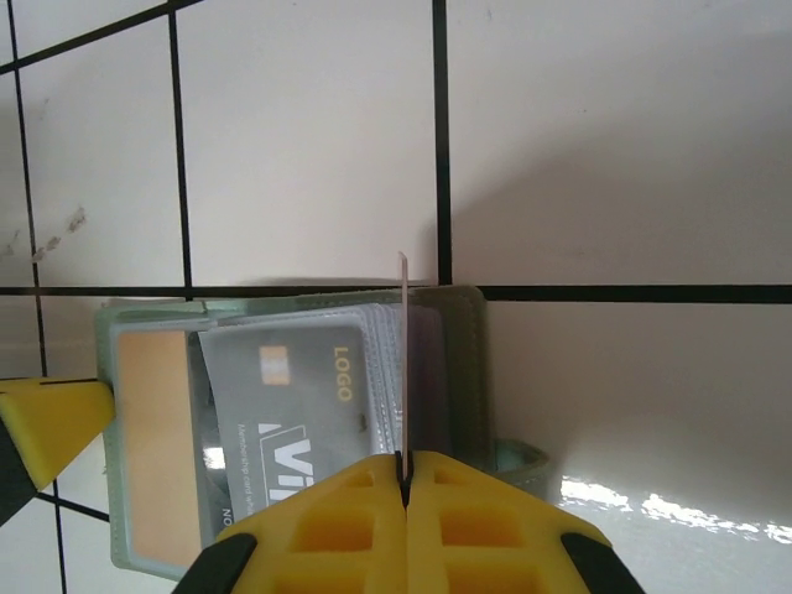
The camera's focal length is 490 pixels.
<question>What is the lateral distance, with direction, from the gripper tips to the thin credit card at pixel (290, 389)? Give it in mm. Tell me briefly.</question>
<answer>From here, 32 mm left.</answer>
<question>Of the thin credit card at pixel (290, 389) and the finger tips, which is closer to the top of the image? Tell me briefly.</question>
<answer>The thin credit card at pixel (290, 389) is closer to the top edge than the finger tips.</answer>
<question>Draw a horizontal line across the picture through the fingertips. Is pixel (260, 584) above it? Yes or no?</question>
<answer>No.</answer>
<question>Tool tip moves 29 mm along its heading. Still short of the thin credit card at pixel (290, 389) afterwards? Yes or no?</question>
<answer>Yes</answer>
